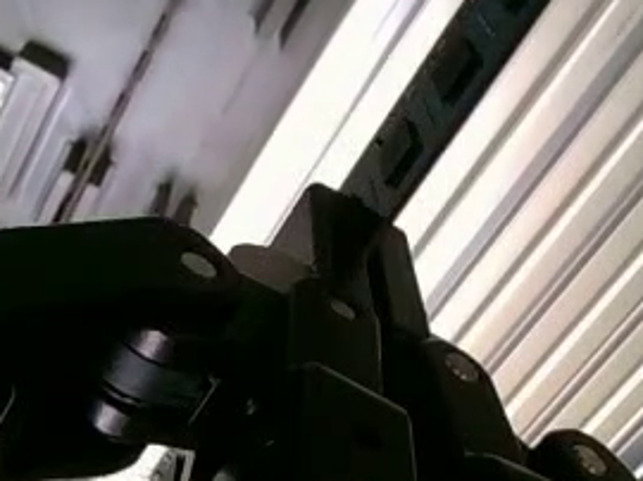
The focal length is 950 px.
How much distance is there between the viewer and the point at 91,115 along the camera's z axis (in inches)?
13.61

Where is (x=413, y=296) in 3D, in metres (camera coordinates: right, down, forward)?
(0.014, 0.008, 0.140)

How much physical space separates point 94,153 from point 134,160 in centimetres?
1.7

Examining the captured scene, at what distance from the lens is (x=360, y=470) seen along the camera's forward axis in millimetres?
85

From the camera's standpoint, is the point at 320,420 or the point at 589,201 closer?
the point at 320,420

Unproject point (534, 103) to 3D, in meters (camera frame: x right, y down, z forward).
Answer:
(0.080, -0.051, 0.358)

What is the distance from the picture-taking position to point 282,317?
11.4cm

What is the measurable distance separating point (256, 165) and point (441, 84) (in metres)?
0.222

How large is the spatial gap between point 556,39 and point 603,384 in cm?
16.2

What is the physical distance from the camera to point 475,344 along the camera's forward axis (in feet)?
1.341

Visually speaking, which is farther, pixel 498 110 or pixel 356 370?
pixel 498 110

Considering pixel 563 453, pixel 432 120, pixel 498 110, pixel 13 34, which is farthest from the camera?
pixel 498 110

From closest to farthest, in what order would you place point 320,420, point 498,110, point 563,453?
point 320,420 < point 563,453 < point 498,110

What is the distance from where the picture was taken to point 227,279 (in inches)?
4.36

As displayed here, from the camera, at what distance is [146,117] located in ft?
1.139

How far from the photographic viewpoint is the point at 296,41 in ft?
1.107

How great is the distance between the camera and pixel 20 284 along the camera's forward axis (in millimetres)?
92

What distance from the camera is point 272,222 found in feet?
1.244

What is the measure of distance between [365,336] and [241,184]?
10.17 inches

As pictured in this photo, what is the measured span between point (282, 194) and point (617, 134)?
0.433ft

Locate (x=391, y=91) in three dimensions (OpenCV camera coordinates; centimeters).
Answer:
(2.6, -5.5, 35.4)

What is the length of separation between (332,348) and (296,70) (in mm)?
250

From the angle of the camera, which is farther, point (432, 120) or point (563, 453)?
point (432, 120)
